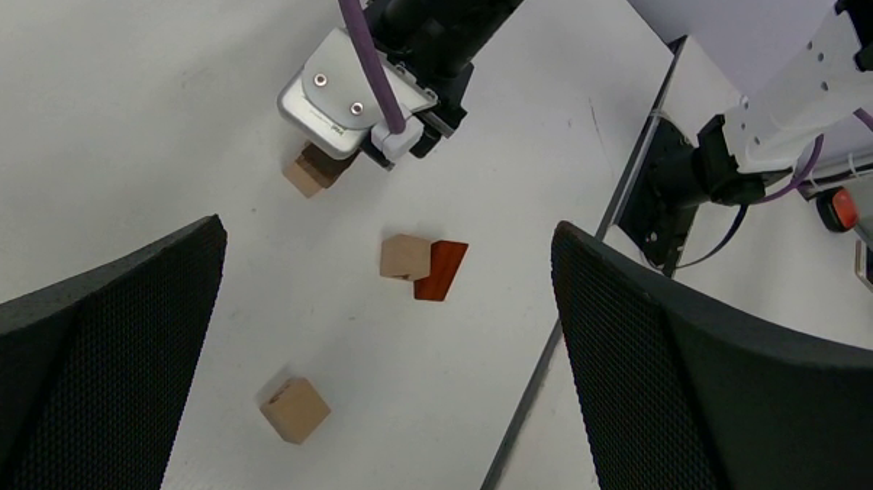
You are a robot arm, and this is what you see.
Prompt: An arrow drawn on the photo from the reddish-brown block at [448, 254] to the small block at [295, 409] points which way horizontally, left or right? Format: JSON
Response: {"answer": "left"}

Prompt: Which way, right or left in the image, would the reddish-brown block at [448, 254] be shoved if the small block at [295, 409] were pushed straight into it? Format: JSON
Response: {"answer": "right"}

